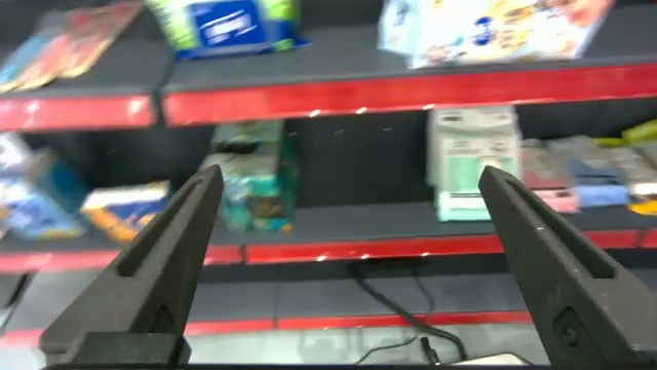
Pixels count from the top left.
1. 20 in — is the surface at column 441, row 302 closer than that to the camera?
no
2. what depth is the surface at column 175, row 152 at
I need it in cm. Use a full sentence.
From the lens, the surface at column 175, row 152 is about 81.6 cm away.
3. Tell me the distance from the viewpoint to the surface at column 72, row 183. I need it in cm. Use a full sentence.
The distance between the lens and the surface at column 72, row 183 is 70.5 cm.
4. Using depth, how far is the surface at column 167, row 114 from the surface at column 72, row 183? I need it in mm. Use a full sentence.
Taking depth into account, the surface at column 167, row 114 and the surface at column 72, row 183 are 439 mm apart.
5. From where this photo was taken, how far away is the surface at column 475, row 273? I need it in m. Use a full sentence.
Along the camera's viewing axis, the surface at column 475, row 273 is 1.042 m out.
